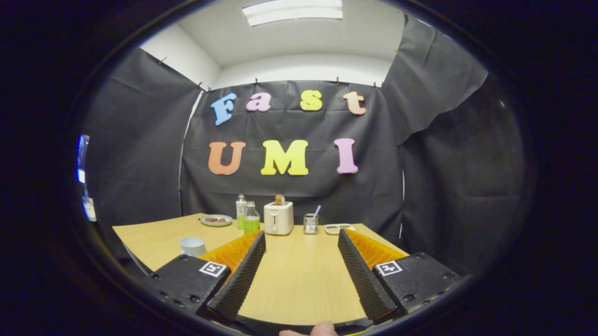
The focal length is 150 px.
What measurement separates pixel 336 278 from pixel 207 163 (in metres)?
1.180

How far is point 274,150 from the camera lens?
3.417 ft

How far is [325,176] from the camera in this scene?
98.9cm

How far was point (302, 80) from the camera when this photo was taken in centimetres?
115.5

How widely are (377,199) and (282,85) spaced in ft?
4.402

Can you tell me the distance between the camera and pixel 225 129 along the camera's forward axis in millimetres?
1070

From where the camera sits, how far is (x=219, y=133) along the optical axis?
1.060m

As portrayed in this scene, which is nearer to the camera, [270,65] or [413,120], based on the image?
[413,120]

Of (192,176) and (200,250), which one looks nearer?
(200,250)

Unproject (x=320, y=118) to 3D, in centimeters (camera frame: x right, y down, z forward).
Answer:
(13.0, -45.9, 108.5)

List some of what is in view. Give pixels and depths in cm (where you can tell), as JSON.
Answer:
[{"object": "table", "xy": [299, 284]}, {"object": "small mesh holder", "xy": [310, 223]}, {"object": "flat tray", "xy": [338, 228]}, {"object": "plate", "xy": [215, 220], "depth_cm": 74.4}, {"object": "cup", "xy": [192, 246]}, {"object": "taller bottle", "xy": [240, 208]}]

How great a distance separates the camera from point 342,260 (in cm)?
37.9

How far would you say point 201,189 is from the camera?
94.8cm

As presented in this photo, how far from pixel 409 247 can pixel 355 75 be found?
5.953 feet

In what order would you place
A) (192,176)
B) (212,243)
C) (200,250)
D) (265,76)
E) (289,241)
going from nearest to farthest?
(200,250), (212,243), (289,241), (192,176), (265,76)

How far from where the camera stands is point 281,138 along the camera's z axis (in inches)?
41.65

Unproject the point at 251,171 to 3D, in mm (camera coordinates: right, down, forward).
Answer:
(-363, 4, 1007)

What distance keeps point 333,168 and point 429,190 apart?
65.4 centimetres
